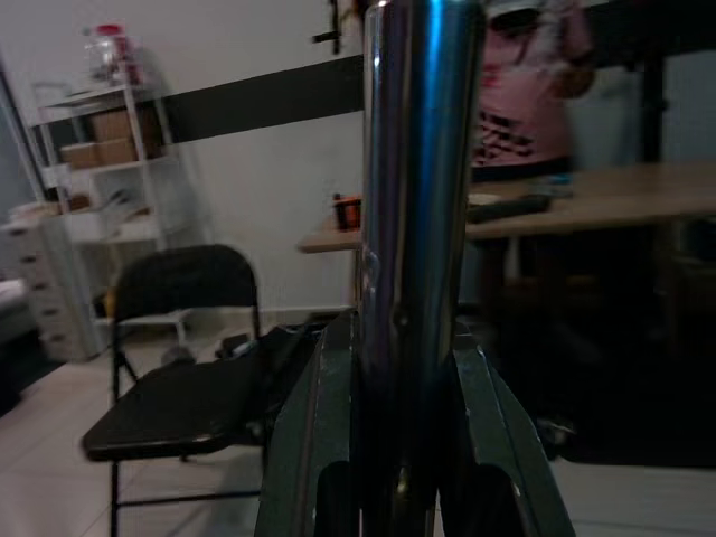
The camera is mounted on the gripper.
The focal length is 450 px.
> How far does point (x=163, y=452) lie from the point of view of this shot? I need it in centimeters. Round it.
91 cm
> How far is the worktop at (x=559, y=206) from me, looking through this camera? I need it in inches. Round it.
39 in
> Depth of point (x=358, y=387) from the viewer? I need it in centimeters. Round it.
8 cm
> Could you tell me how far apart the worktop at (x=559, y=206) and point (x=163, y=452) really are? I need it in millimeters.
1010 mm
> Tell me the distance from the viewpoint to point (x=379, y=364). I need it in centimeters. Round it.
7 cm
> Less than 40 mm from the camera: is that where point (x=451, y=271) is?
No
